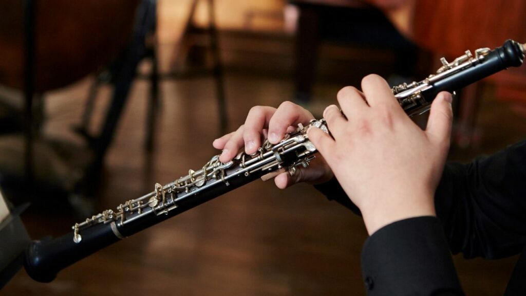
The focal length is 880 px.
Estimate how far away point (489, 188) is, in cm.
109.4
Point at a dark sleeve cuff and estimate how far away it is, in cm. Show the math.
Position in the image: (409, 259)
Edges: (362, 256), (452, 263)
Span in pixels = sqrt((452 - 362)**2 + (263 - 256)**2) = 90 px
Actual span ~ 8.3 cm
Depth = focal length * actual span / span in pixels = 880 * 8.3 / 90 = 81.2 cm
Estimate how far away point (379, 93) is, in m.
0.866
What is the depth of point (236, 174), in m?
1.015
